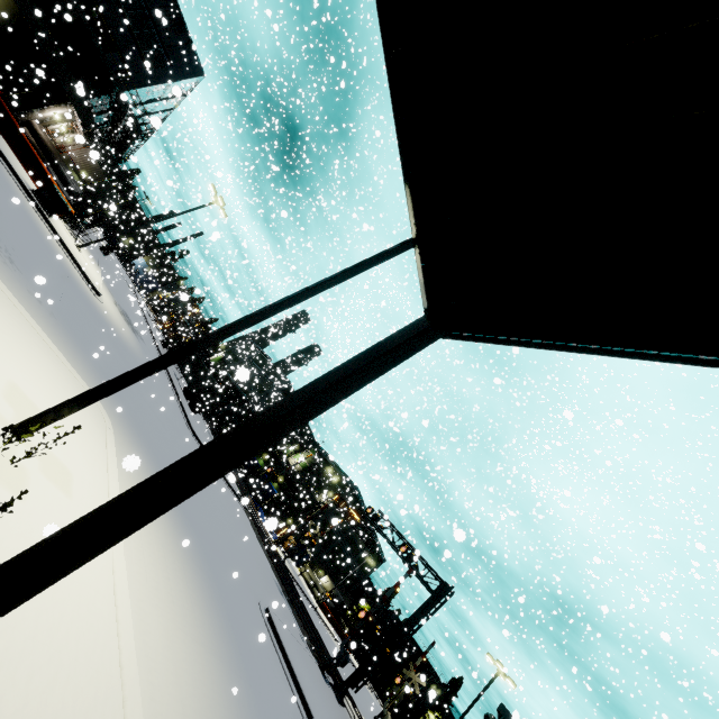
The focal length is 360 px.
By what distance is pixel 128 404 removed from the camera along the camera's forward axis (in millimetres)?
14055

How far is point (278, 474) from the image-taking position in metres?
34.2

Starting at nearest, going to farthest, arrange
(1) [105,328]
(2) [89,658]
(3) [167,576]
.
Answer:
1. (2) [89,658]
2. (3) [167,576]
3. (1) [105,328]

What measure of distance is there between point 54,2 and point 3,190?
21510 mm

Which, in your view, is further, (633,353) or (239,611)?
(239,611)

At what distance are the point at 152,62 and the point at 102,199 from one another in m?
26.5

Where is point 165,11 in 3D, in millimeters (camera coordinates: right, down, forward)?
(-15111, -27111, 28031)

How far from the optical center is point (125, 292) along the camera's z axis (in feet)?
152

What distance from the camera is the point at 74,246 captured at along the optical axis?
22938 millimetres

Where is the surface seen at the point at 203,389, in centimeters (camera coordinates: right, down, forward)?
(-1729, 331, 3994)

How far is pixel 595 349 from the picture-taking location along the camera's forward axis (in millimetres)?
3715

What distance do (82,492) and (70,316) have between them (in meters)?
10.1

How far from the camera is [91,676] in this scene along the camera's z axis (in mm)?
3969

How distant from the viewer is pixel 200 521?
47.2 feet

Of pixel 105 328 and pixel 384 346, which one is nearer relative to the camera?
pixel 384 346

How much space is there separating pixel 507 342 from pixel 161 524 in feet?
33.8

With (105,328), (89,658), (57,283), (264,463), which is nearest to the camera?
(89,658)

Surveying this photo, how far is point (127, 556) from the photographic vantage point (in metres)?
7.01

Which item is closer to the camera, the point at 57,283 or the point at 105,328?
the point at 57,283

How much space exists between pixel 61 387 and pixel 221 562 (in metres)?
9.56

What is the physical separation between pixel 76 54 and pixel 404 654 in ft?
139

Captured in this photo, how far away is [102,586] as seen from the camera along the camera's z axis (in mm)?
5113

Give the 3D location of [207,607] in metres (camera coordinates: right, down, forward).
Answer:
(-4.07, 6.63, 9.62)
